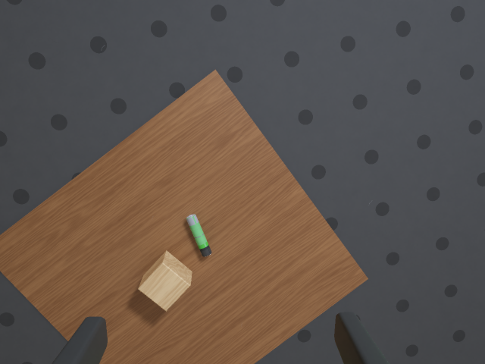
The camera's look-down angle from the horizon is 79 deg.
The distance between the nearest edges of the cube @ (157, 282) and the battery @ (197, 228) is 2.1 cm.
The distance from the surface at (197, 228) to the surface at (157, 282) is 6.4 cm.
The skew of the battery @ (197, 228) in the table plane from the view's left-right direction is 69 deg.
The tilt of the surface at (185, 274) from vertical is 0 deg.
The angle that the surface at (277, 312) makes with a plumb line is 90 deg.
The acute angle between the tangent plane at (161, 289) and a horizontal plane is 0 deg.
